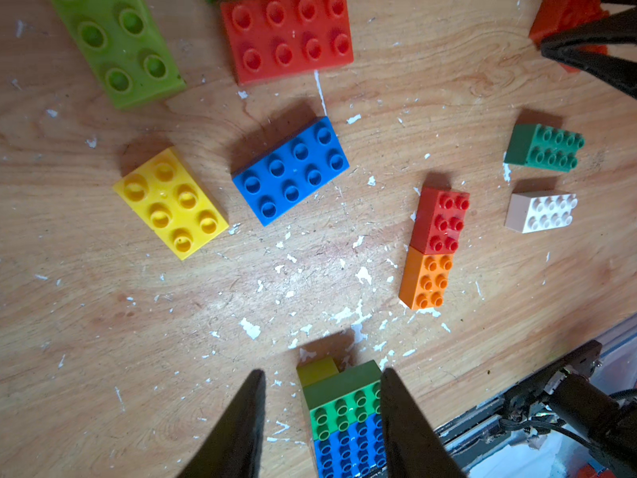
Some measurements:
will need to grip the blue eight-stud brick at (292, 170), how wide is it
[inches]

1.2 inches

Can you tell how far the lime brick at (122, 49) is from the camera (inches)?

4.5 inches

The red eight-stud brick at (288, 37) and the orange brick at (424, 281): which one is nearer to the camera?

The red eight-stud brick

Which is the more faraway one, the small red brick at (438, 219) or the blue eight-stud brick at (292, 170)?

The small red brick

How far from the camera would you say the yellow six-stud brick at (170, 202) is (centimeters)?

13.8 centimeters

